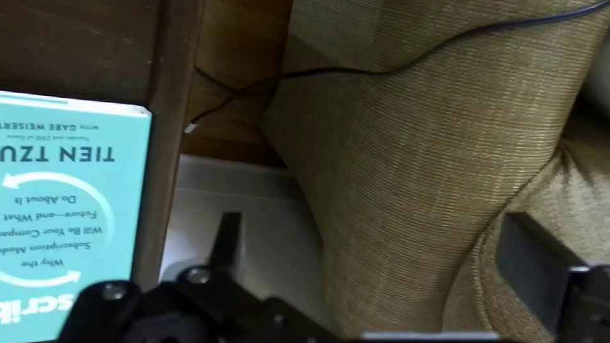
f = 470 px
Tell me: the spot at pixel (511, 295) or the spot at pixel (307, 163), which is nearer the camera? the spot at pixel (511, 295)
Let me know the depth of the spot at pixel (234, 123). Round it. 111 cm
Of the spot at pixel (494, 315) and the spot at pixel (554, 250), which one is farther from the camera? the spot at pixel (494, 315)
What's the distance from my viewpoint to the spot at pixel (95, 307)? Round it. 10 cm
Compute the depth of the spot at pixel (139, 168) in camera coordinates. Round it. 41 cm
